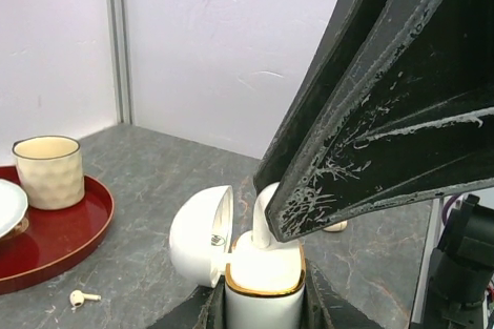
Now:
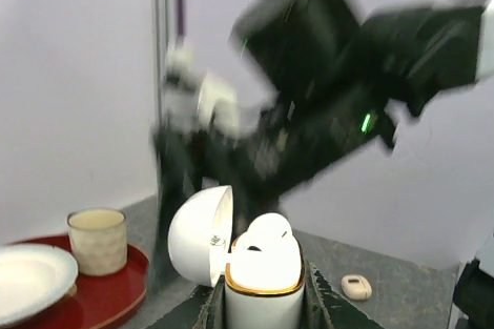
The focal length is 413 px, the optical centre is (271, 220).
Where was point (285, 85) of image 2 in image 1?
moved
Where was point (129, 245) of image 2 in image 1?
[87, 177]
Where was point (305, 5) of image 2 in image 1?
out of view
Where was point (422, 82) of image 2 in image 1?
moved
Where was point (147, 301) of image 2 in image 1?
[109, 235]
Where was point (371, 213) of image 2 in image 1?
hidden
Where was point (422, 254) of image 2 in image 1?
hidden
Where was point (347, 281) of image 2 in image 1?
hidden
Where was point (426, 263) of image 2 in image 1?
hidden
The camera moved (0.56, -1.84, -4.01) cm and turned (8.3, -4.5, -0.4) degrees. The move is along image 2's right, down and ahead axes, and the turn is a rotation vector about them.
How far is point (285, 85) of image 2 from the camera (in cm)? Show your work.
In image 1: it moved, so can't triangulate
Depth: about 25.5 cm
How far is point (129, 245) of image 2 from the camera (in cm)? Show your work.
In image 1: (87, 177)
Lens distortion: small
With the camera's turn undone = (87, 177) rotated by (-8.3, 4.5, 0.4) degrees = (126, 236)
Parallax in y = 236 - 245 = -9 px, too small to triangulate
Depth: about 71.8 cm
